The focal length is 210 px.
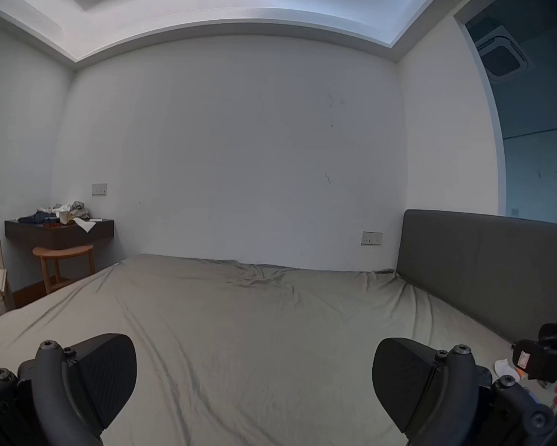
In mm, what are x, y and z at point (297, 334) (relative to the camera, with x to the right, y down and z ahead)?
(72, 386, 665)

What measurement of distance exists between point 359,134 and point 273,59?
0.892 m

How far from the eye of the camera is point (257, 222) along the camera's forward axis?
1.461 metres

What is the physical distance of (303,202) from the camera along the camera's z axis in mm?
1469

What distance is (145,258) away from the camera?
1.298m

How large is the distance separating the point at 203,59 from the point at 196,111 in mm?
509

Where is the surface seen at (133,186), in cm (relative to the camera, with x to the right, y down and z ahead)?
(-111.9, -30.0, 137.4)

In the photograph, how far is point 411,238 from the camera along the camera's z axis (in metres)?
1.352

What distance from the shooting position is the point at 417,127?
133.6 cm

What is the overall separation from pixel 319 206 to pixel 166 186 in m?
1.125

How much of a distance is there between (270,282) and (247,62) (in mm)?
1637

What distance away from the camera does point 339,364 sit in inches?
20.20

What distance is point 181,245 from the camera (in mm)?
1440

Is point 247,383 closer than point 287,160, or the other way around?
point 247,383

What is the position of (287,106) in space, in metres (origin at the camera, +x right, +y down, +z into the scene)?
(0.085, -0.854, 1.410)

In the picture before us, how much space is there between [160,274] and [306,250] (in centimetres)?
98.5

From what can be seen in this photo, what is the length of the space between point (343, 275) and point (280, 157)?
923 mm

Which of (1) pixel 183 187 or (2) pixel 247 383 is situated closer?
(2) pixel 247 383

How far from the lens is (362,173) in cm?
147.7

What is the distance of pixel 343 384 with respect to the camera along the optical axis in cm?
43.0
